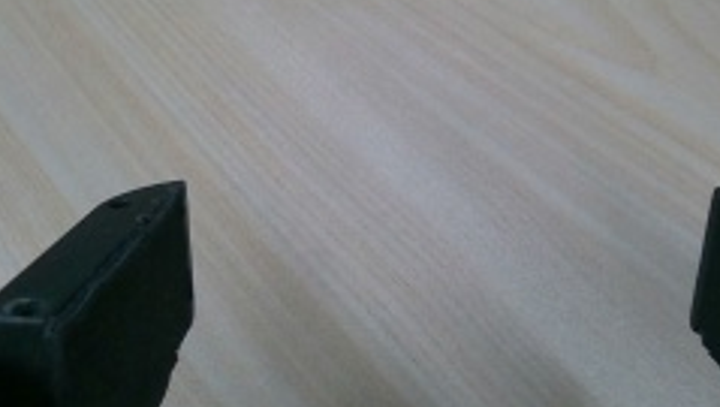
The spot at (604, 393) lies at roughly 13.1cm from the camera.
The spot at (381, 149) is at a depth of 15.9cm.
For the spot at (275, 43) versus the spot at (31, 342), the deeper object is the spot at (275, 43).
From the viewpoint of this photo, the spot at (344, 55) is 17.3cm away.
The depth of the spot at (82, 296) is 6.8cm.
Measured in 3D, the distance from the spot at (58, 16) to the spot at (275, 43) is 6.4cm.
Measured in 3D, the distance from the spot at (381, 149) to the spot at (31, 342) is 10.6cm.
